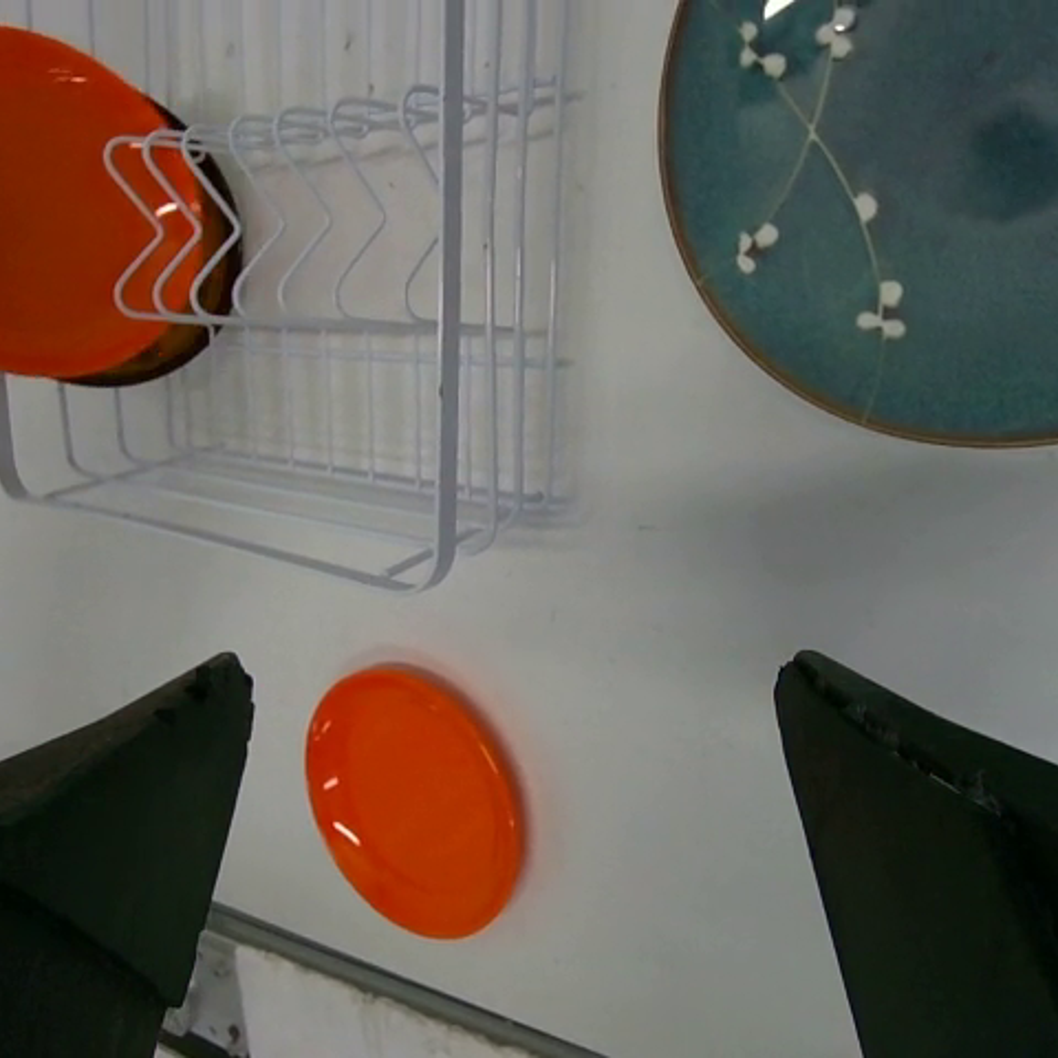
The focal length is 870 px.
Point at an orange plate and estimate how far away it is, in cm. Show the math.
Location: (411, 783)
Opposite edges: (352, 676), (479, 928)
Span in pixels = √((479 - 352)² + (928 - 676)²) = 282 px
Physical span ≈ 14.9 cm
Distance from the camera = focal length · physical span / span in pixels = 870 · 14.9 / 282 = 46.0 cm
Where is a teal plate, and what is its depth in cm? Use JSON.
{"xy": [944, 208], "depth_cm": 27.0}
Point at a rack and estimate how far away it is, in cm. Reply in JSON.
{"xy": [358, 430], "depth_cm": 45.5}
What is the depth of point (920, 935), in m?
0.10
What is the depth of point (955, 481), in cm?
30.0
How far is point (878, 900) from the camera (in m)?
0.11
